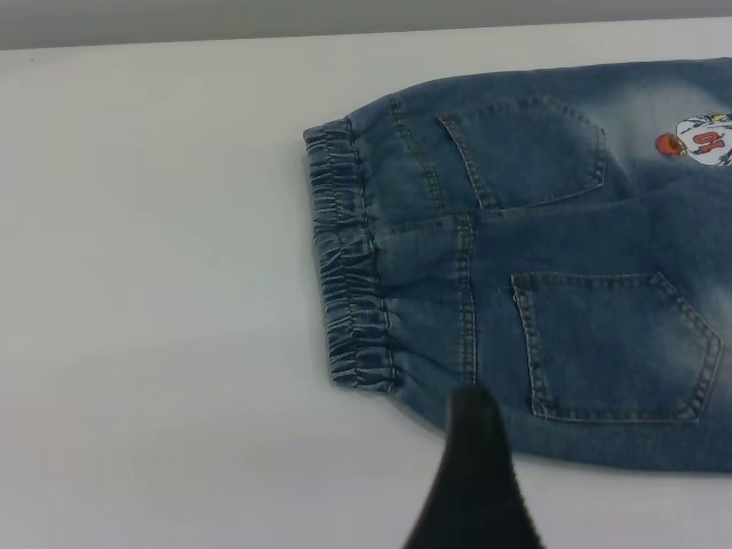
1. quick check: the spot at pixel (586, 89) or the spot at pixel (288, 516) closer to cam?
the spot at pixel (288, 516)
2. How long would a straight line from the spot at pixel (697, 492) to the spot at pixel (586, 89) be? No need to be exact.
~35cm
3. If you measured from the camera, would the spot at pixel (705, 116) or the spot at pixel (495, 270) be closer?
the spot at pixel (495, 270)
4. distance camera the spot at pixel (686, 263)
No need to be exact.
~50cm
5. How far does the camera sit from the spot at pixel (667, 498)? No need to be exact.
~45cm
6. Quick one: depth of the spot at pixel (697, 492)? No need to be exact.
~45cm
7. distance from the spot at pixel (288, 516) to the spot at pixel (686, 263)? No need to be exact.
~32cm
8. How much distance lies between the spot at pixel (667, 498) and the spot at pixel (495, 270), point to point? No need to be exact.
~18cm
